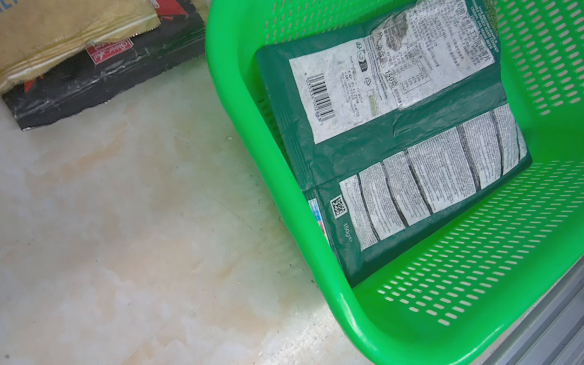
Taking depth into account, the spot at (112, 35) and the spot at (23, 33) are 6 cm apart.
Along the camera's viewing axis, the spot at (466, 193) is 31 cm out.
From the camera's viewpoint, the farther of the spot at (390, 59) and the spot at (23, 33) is the spot at (390, 59).
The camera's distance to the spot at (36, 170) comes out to 20 cm.
